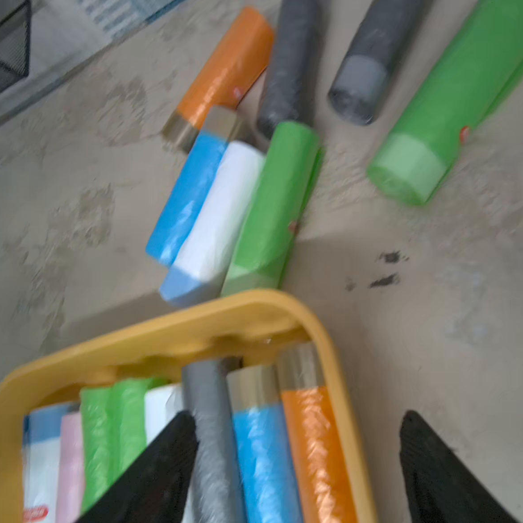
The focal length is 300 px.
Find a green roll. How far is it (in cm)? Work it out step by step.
Position in the image: (496, 47)
Opposite edges: (430, 72), (489, 112)
Apparent size = √((489 − 430)² + (112 − 72)²) = 71 px
Physical size ≈ 5.0 cm
Distance from the camera = focal length × physical size ÷ apparent size = 300 × 5.0 ÷ 71 = 21.1 cm
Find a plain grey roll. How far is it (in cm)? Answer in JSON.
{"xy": [217, 486], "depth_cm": 20.8}
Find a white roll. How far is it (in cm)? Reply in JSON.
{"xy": [196, 274], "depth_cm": 26.7}
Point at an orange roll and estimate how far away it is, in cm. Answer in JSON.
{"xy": [235, 65], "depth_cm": 30.7}
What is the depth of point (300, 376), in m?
0.197
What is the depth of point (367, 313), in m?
0.239
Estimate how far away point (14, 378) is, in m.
0.290
